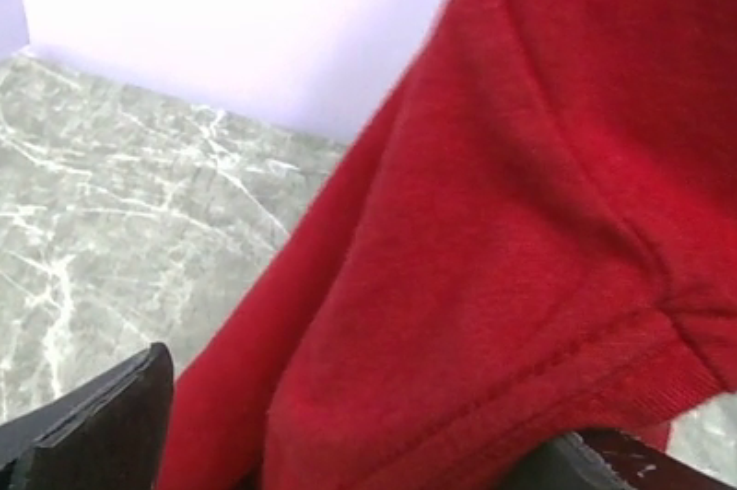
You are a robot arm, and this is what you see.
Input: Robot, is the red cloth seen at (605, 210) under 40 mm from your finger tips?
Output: No
